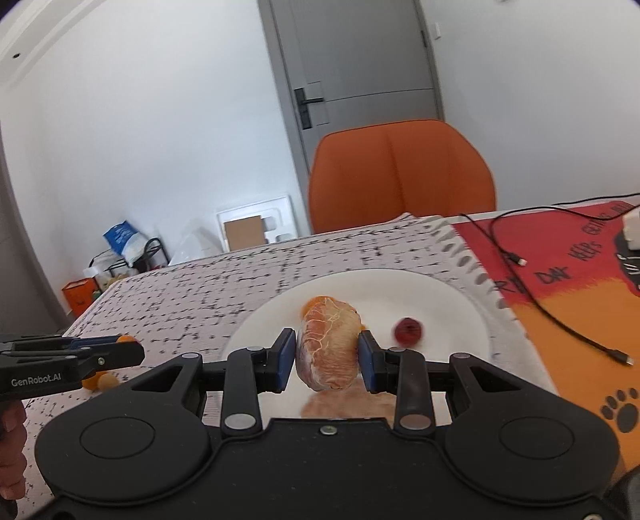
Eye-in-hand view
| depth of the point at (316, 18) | 121.2 centimetres |
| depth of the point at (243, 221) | 170.5 centimetres |
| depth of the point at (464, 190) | 67.8 centimetres |
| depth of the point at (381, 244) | 42.1 centimetres |
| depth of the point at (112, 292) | 49.3 centimetres |
